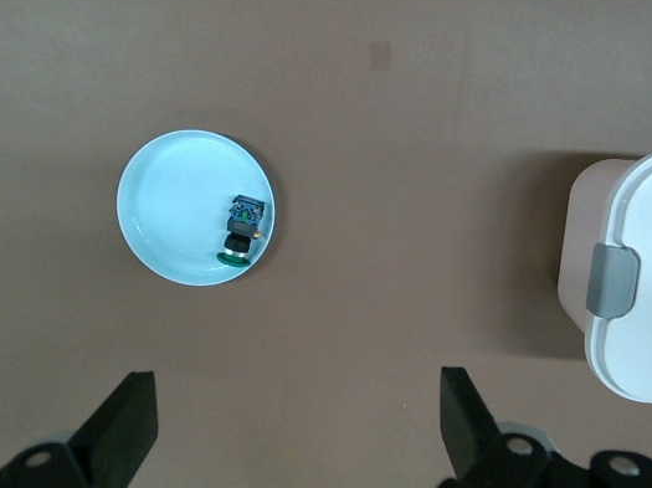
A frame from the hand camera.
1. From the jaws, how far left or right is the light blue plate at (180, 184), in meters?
0.169 meters to the left, more or less.
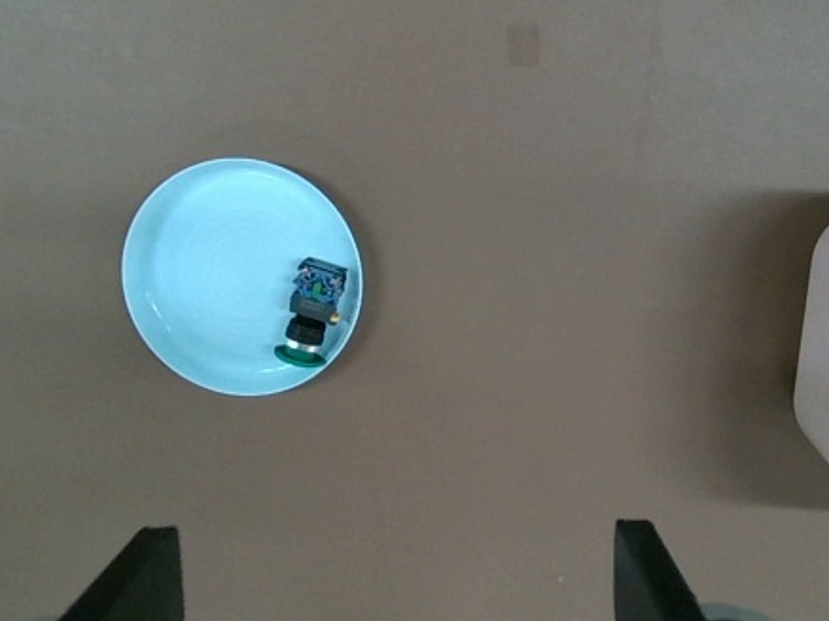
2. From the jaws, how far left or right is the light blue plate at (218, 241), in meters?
0.169 meters to the left, more or less.
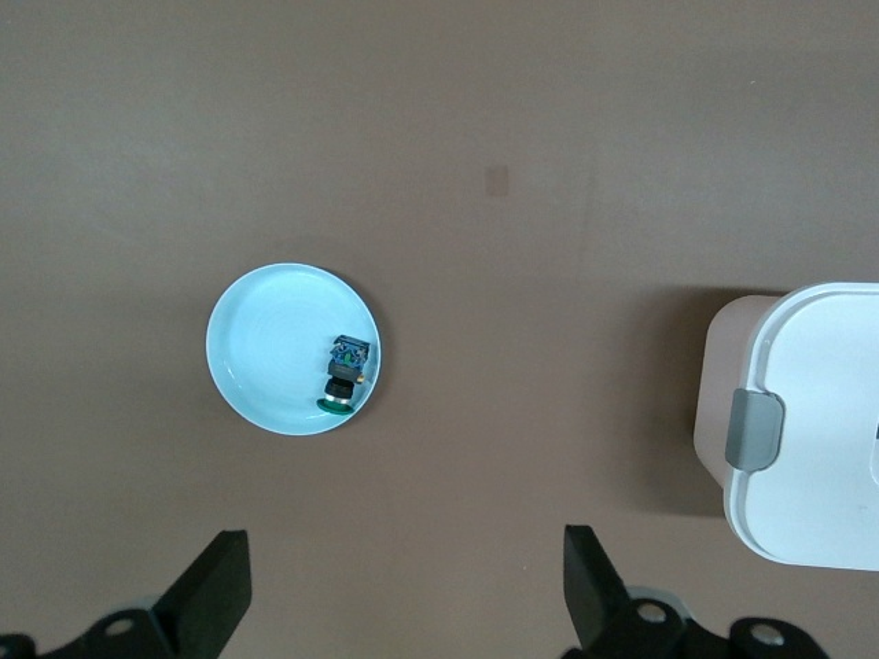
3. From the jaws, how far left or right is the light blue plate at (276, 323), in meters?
0.169 meters to the left, more or less.
